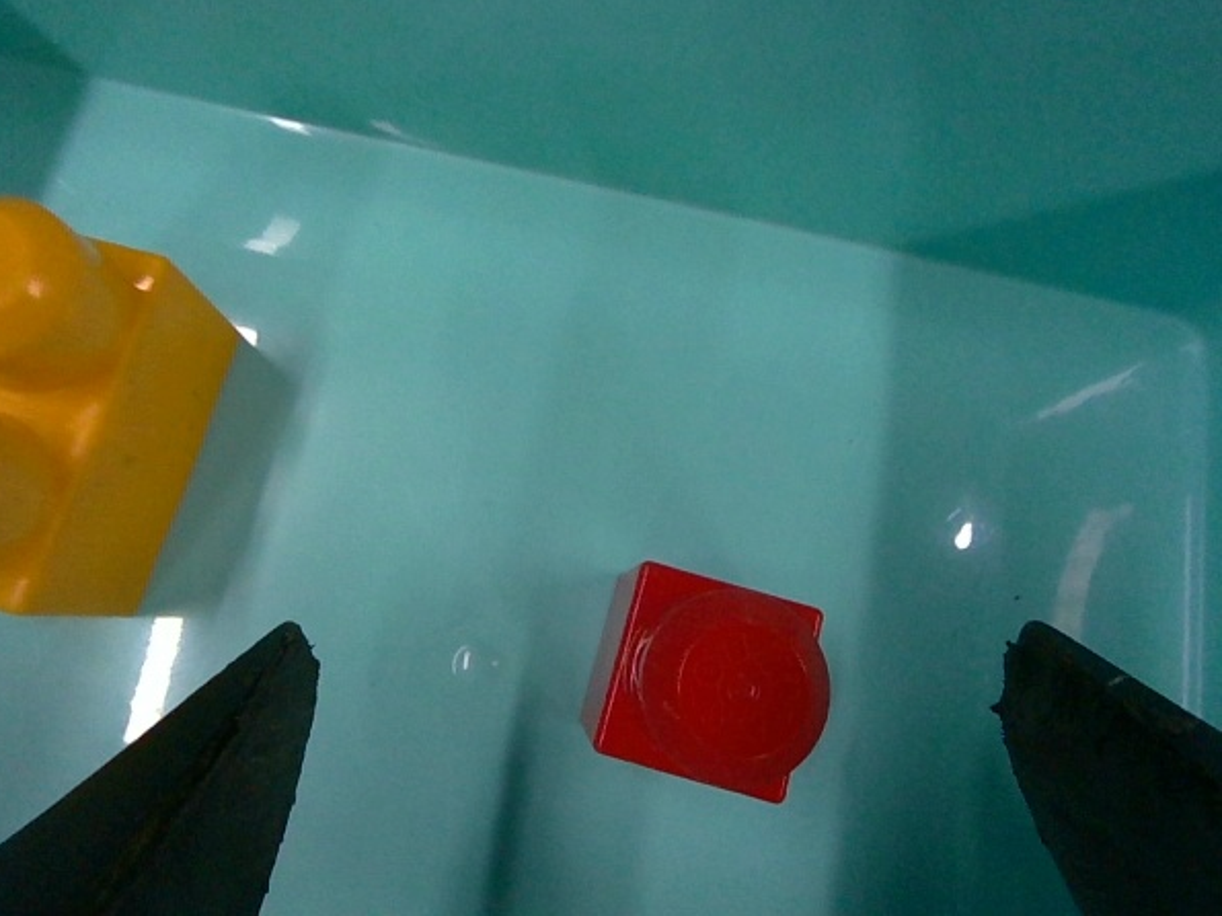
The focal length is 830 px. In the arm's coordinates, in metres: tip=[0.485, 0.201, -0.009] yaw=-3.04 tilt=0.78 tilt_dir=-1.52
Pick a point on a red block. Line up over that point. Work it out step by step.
Red block: at (715, 680)
Going straight down, the gripper lands at: (629, 634)
Offset right in the picture ≈ 0.010 m
Offset up in the picture ≈ -0.006 m
Picture right, in the arm's axes = (cos(yaw), sin(yaw)) = (cos(-3.04), sin(-3.04)) = (-0.995, -0.101)
Picture up, in the arm's axes = (-sin(yaw), cos(yaw)) = (0.101, -0.995)
Move = offset right × picture right + offset up × picture up = 0.010 × (-0.995, -0.101) + (-0.006) × (0.101, -0.995) = (-0.011, 0.005) m
New position = tip + move = (0.485, 0.201) + (-0.011, 0.005) = (0.474, 0.206) m
Length of the move = √((-0.011)² + 0.005²) = 0.012 m
Lined up before the move (within 0.02 m)? 0.012 < 0.02, so yes
